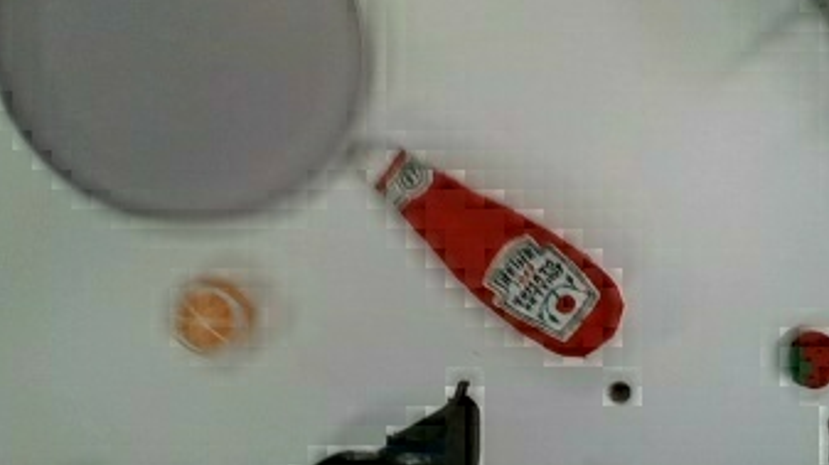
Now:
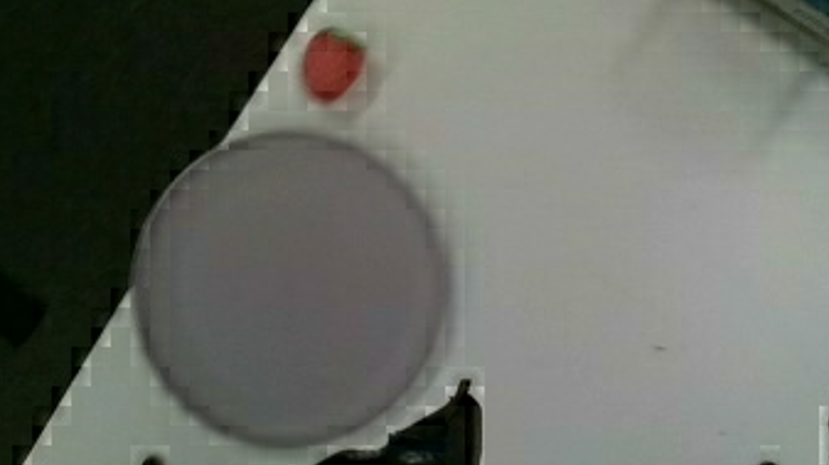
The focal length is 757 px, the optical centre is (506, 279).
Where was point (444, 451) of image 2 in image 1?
on the gripper
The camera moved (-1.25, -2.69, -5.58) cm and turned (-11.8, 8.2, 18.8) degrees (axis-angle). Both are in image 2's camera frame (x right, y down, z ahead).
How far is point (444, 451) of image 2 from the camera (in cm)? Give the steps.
Match in image 1: it moves with the camera, so can't triangulate
Estimated depth ≈ 12.6 cm
